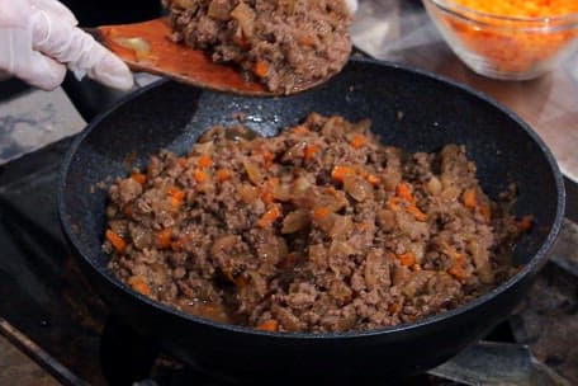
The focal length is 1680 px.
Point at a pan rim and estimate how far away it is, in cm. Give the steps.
Pixel: (336, 334)
Endpoints: (66, 235), (560, 220)
Span in the image = sqrt((560 - 66)^2 + (235 - 220)^2) = 494 px
Actual span ≈ 24.7 cm
Depth = focal length * actual span / span in the image = 1680 * 24.7 / 494 = 84.0 cm
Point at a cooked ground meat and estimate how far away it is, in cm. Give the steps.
Pixel: (308, 227)
Endpoints: (107, 224), (525, 227)
Span in the image = sqrt((525 - 107)^2 + (227 - 224)^2) = 418 px
Actual span ≈ 23.1 cm
Depth = focal length * actual span / span in the image = 1680 * 23.1 / 418 = 92.8 cm
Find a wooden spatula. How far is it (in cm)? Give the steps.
Pixel: (173, 59)
Endpoints: (89, 28), (276, 94)
Span in the image = sqrt((276 - 89)^2 + (94 - 28)^2) = 198 px
Actual span ≈ 11.1 cm
Depth = focal length * actual span / span in the image = 1680 * 11.1 / 198 = 94.2 cm
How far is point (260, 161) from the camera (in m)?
0.979
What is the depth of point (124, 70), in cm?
91.8
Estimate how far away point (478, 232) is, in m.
0.927
